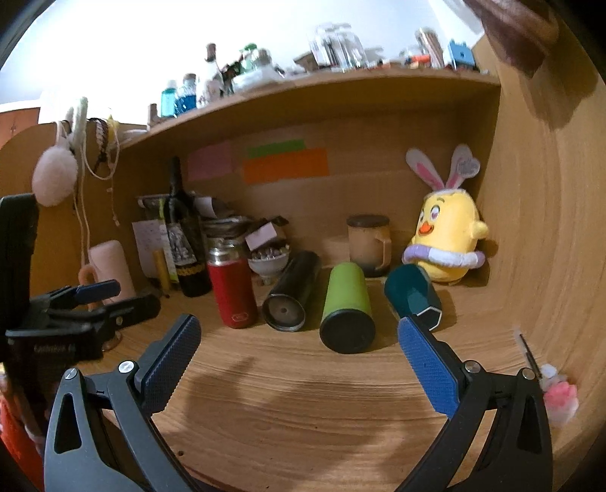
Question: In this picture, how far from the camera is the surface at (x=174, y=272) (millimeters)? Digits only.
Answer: 482

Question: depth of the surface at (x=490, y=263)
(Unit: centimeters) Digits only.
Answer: 32.3

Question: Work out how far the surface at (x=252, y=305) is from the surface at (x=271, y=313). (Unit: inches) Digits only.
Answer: 1.4

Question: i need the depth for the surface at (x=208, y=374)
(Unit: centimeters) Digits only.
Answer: 24.3

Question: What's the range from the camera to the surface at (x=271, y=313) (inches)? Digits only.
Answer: 13.0

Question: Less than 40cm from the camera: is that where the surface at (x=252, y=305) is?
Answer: Yep.

